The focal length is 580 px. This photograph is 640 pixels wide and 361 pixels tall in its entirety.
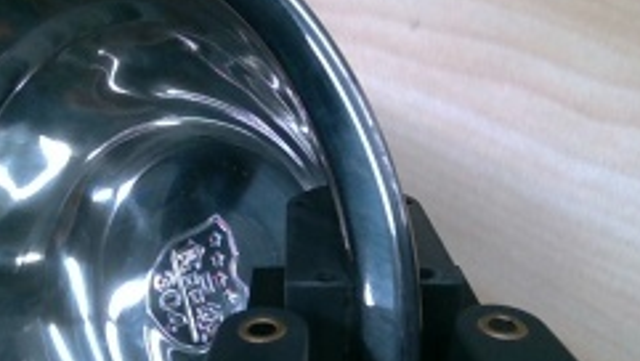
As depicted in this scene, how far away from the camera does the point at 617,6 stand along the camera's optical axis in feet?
0.680

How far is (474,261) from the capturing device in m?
0.184

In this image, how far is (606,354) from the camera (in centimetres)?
16.9

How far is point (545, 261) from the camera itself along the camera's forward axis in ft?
0.593

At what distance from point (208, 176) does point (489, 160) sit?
95mm

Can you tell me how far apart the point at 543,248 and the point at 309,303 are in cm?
12.9

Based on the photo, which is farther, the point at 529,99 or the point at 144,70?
the point at 529,99

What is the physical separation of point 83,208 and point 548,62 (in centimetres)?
16.1

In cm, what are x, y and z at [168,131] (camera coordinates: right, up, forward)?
(-4.3, 1.4, 16.2)

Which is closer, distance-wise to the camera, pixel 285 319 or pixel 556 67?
pixel 285 319

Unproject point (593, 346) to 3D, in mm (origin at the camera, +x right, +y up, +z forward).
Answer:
(80, -49, 170)

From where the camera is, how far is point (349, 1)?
0.227 m

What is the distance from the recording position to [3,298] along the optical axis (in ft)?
0.545

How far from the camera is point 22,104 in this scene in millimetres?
159

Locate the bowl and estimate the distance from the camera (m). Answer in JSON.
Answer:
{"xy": [126, 205], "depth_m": 0.168}

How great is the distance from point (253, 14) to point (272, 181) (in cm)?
6.7

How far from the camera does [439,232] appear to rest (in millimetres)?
189

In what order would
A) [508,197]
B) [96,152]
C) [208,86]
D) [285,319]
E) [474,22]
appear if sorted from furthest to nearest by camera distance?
[474,22] > [508,197] > [96,152] > [208,86] > [285,319]
